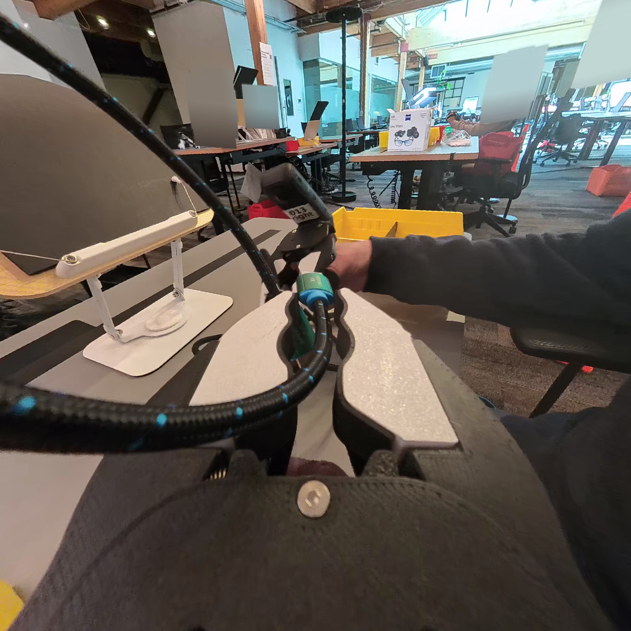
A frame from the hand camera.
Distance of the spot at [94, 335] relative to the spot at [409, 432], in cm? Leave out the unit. 60.2
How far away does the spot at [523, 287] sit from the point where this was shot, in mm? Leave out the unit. 327
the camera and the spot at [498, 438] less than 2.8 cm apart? no
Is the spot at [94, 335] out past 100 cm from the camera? no
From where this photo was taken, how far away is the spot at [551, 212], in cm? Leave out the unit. 288.0
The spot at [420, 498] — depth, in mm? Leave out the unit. 49
